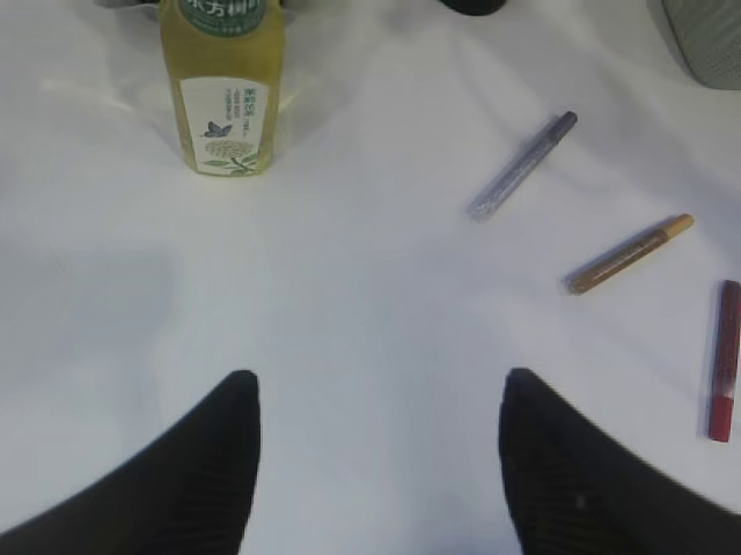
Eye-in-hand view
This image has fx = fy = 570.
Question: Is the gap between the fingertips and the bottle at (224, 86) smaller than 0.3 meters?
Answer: Yes.

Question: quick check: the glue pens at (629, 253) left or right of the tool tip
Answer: Right for the glue pens at (629, 253).

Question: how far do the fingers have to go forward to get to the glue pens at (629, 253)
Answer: 31.9 centimeters in the pointing direction.

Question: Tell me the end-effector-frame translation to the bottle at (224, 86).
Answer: Move 7.8 centimeters left, 5.1 centimeters up and 19.8 centimeters forward.

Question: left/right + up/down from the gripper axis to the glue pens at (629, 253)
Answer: It's 19.7 centimeters right and 8.4 centimeters down.

